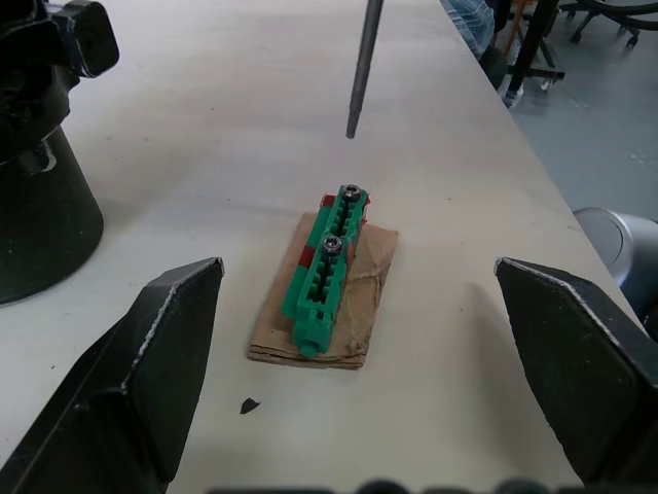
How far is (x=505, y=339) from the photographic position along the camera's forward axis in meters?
0.103

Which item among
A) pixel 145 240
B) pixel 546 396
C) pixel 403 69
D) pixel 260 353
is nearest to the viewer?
pixel 546 396

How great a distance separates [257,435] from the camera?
0.279 feet

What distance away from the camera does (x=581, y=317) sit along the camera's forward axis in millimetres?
68

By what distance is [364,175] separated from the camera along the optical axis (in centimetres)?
15.1

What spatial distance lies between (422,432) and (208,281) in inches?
2.27

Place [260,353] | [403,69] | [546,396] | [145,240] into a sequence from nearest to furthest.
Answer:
[546,396]
[260,353]
[145,240]
[403,69]

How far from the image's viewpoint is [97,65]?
8.3cm

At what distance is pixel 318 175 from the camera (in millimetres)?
150

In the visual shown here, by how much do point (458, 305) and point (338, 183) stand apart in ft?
0.202

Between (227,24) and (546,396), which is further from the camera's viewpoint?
(227,24)

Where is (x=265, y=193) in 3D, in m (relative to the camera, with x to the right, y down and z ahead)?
(-0.022, -0.018, 0.142)

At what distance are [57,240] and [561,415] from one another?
121mm

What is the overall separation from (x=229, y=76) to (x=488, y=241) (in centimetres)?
15.5

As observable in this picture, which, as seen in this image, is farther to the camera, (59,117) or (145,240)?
(145,240)

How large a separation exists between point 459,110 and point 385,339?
0.429 feet

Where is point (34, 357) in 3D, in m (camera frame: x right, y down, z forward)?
(-0.071, 0.027, 0.096)

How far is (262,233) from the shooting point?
0.420 ft

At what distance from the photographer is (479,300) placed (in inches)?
4.39

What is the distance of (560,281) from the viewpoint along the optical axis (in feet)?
0.248

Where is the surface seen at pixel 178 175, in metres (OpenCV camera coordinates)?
(-0.055, -0.026, 0.147)

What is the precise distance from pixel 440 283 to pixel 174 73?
0.177 m

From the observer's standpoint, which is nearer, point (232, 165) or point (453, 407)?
point (453, 407)
